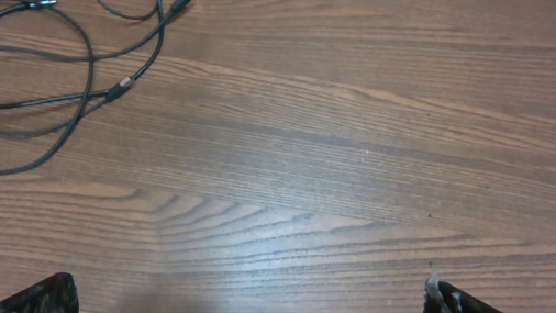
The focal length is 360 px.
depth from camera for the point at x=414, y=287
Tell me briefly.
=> 14.7 in.
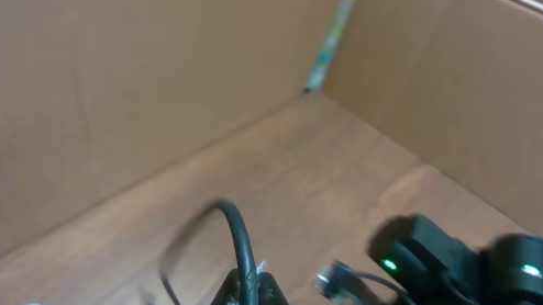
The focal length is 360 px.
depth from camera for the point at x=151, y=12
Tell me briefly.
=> 20.4 in.
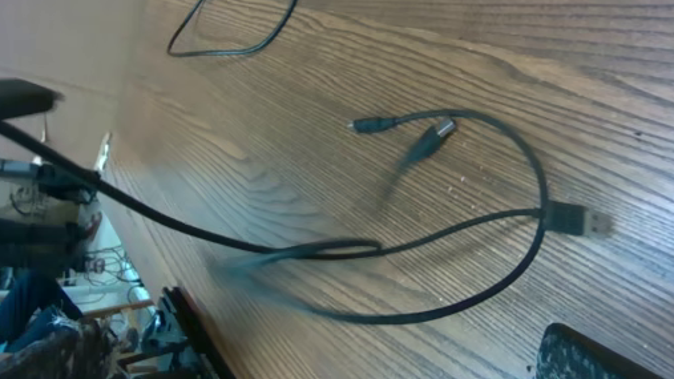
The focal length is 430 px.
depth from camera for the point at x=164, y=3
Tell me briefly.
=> 27.2 in.
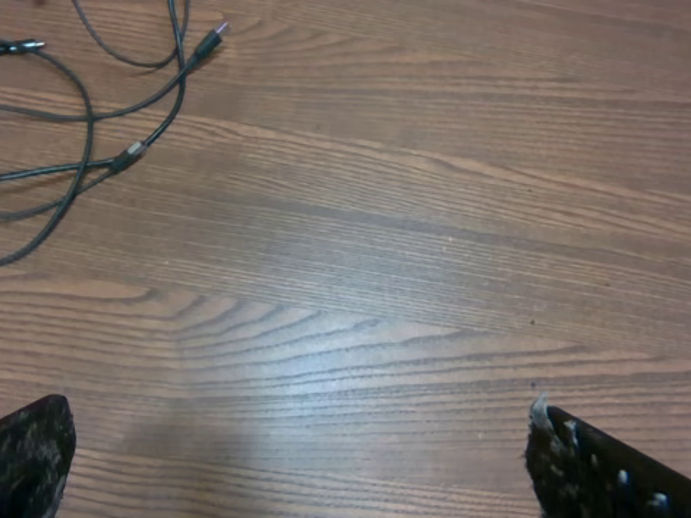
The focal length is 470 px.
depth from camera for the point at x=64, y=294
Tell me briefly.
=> 13.3 in.
